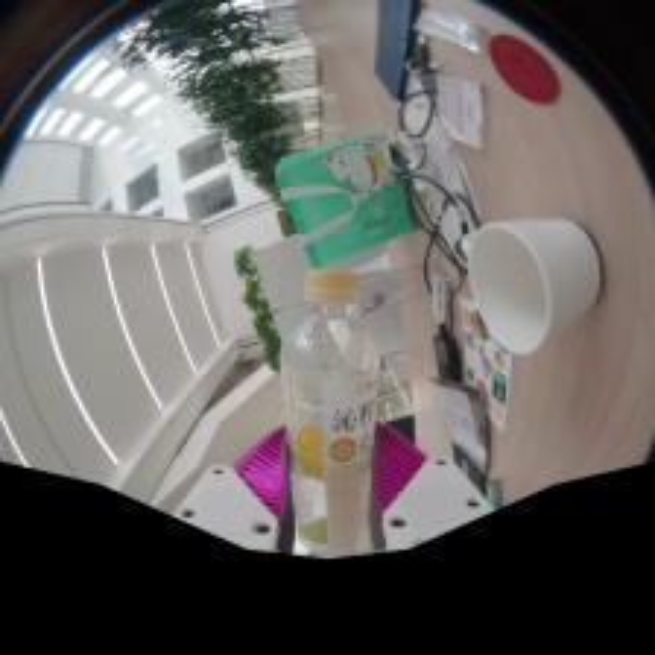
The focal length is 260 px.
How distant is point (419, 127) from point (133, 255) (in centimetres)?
754.3

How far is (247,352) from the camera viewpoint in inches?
369.35

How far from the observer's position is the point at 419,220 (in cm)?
46.9

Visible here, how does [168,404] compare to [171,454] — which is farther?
[168,404]

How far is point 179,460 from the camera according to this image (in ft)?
14.948

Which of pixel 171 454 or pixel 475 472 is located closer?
pixel 475 472

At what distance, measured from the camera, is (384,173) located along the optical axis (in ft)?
1.432

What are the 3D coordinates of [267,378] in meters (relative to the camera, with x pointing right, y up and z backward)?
(-1.761, -1.529, -7.247)

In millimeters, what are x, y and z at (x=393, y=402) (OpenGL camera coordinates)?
(1380, -1594, -5113)

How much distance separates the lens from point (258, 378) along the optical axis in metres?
7.283

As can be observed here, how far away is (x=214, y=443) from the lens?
5.030m

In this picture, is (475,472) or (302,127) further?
(302,127)

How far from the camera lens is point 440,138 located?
0.264 metres

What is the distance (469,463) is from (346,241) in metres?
0.590

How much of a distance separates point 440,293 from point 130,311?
692.0cm

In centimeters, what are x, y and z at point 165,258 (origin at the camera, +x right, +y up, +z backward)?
(-511.4, 212.6, -665.5)

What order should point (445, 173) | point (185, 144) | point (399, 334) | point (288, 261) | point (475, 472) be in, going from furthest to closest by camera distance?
point (185, 144) > point (288, 261) > point (399, 334) > point (475, 472) > point (445, 173)

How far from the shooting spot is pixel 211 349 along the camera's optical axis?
8291 mm

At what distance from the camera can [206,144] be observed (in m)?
6.590

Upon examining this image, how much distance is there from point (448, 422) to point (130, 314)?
6.917 metres

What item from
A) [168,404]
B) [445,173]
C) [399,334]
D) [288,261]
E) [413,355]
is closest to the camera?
[445,173]

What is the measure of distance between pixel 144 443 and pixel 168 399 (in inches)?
65.24

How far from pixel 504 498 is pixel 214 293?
9638 millimetres
